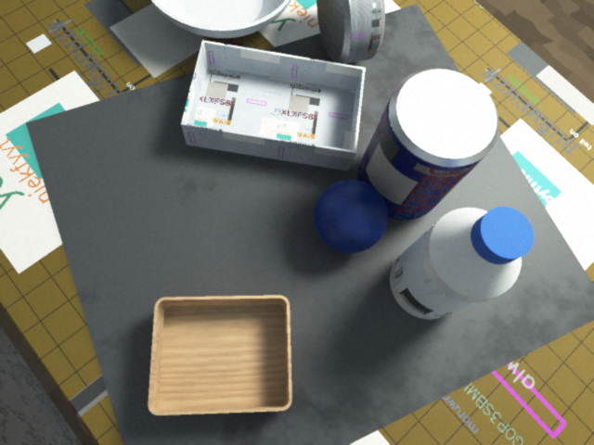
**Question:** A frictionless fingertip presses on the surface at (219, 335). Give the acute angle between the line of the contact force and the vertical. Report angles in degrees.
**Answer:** Roughly 0 degrees

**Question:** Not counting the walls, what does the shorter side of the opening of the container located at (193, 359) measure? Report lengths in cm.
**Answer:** Roughly 7.3 cm

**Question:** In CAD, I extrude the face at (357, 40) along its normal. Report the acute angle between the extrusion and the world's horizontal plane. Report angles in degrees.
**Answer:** Roughly 17 degrees

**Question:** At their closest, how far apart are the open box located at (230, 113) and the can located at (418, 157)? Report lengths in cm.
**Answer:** Roughly 0.7 cm

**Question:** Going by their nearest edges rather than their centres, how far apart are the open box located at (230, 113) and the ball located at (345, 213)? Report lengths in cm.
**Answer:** Roughly 2.4 cm

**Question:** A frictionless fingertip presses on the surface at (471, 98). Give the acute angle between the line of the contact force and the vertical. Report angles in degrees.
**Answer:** Roughly 0 degrees

